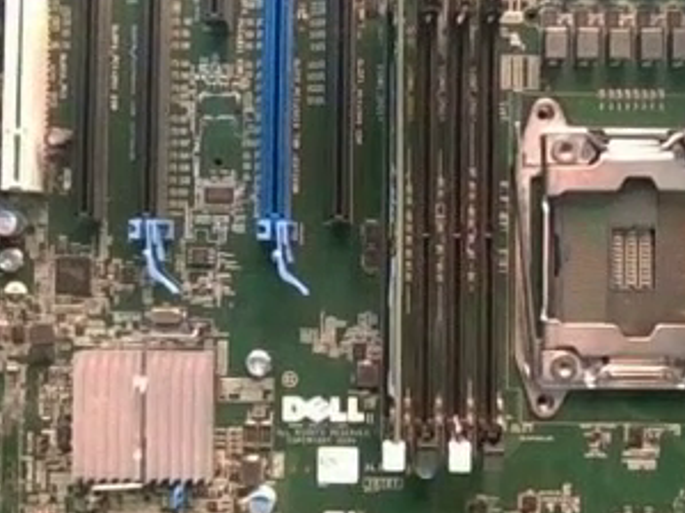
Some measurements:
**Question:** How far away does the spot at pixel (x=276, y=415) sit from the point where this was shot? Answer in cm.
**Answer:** 29.7 cm.

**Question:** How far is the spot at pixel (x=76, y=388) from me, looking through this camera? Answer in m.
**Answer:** 0.287 m.

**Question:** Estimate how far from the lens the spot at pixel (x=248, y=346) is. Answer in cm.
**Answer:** 29.7 cm.

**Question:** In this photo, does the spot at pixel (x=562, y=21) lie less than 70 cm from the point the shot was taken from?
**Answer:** Yes.

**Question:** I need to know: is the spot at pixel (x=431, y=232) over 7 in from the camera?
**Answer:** Yes.

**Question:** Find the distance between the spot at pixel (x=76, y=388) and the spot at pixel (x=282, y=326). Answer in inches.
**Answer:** 2.7 in.

